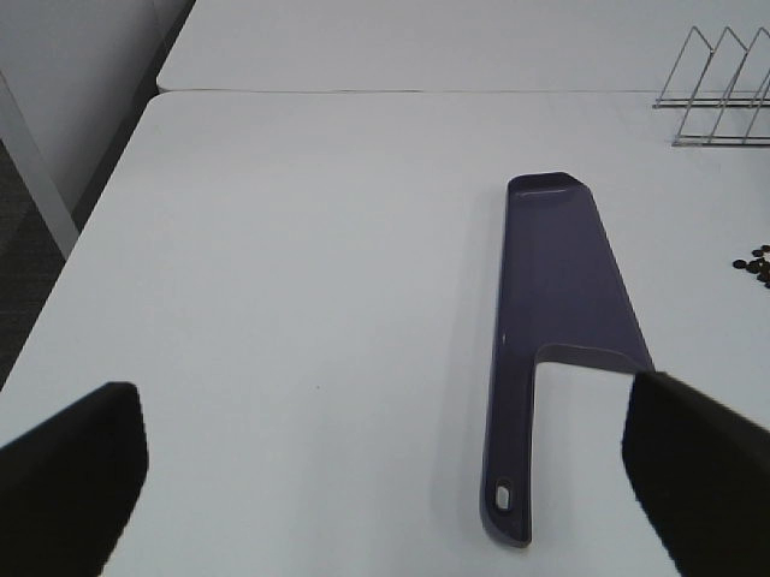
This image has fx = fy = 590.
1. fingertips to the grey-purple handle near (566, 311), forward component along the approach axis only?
About 12.8 inches
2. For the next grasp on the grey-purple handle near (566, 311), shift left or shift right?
Right
